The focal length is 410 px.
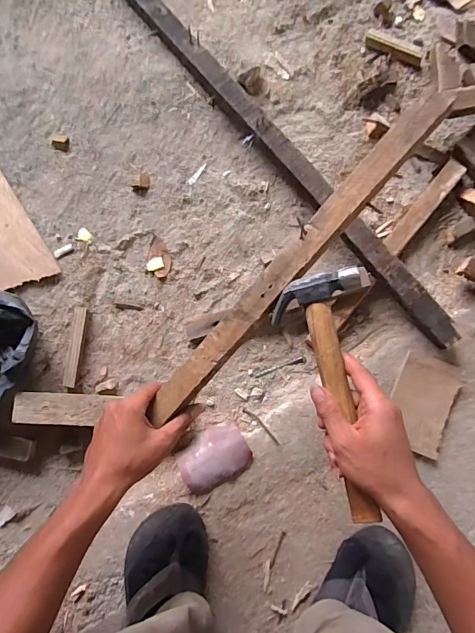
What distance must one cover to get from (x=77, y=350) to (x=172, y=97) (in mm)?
420

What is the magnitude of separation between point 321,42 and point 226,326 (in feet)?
1.722

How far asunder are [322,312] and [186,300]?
0.261 metres

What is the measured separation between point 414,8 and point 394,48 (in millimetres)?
79

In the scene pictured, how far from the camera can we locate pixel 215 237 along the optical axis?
645 mm

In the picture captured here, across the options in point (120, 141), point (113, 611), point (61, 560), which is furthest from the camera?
point (120, 141)

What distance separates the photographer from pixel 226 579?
1.696 feet

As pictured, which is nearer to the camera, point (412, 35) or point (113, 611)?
point (113, 611)

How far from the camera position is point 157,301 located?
62.7cm

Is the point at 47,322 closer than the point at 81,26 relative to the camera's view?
Yes

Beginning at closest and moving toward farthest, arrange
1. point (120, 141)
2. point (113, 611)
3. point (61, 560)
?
point (61, 560) < point (113, 611) < point (120, 141)

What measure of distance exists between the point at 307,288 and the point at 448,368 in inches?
10.97

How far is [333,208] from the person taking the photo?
45.0cm

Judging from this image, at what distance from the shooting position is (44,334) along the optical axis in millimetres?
596

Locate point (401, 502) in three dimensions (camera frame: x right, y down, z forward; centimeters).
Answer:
(14.1, 16.4, 34.5)

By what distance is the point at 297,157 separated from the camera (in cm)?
62.4

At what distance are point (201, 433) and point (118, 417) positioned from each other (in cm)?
20.7

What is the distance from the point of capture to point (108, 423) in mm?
398

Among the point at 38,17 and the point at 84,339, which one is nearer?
the point at 84,339

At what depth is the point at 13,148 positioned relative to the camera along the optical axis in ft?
2.193

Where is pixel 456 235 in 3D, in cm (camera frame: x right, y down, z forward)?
(31.1, -10.8, 62.7)

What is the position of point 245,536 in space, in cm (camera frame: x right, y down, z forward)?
(1.0, 30.7, 53.1)

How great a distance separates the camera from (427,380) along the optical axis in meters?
0.567
